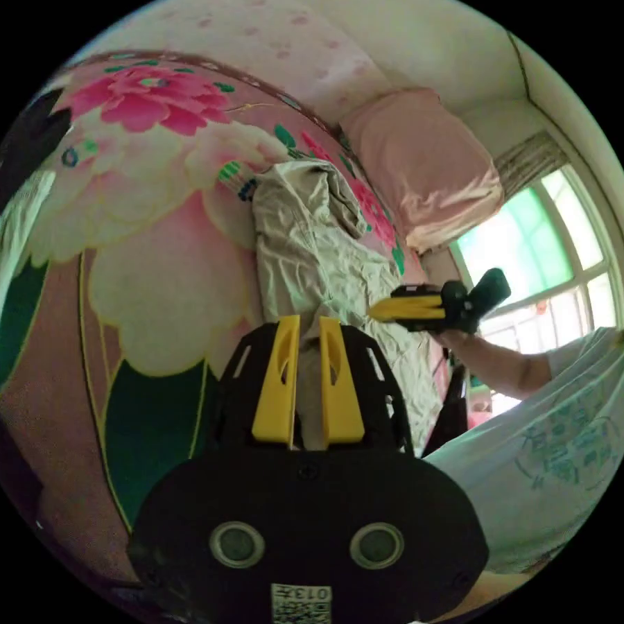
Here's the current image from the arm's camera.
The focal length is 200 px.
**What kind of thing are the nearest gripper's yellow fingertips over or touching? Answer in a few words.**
A piece of beige cloth

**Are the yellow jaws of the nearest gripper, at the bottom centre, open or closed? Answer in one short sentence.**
The nearest gripper's jaws are slightly open.

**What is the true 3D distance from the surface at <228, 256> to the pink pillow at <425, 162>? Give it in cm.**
about 123.6 cm

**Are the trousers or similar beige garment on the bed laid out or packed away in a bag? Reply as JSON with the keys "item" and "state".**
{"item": "beige garment", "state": "laid out"}

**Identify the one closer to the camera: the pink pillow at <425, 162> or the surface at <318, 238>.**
the surface at <318, 238>

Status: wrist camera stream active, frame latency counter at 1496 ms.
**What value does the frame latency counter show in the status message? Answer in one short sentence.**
The frame latency counter shows 1496 ms.

